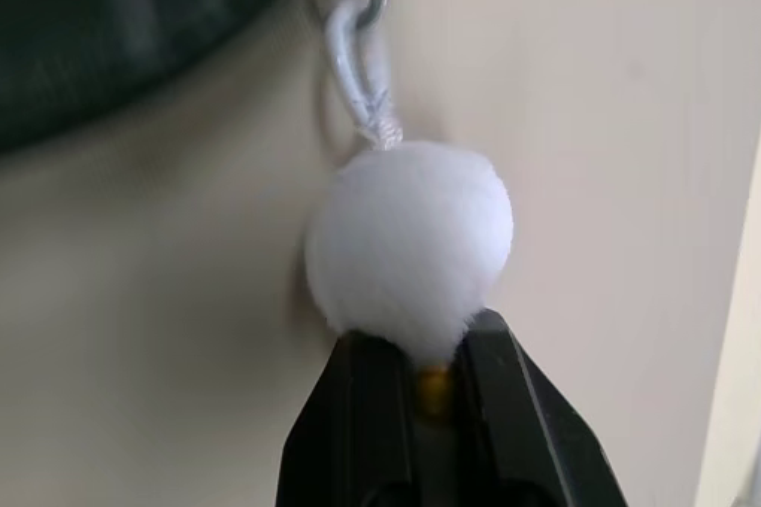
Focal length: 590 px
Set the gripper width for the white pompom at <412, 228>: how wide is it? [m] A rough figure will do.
0.03 m
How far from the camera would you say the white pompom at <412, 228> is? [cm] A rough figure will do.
8 cm
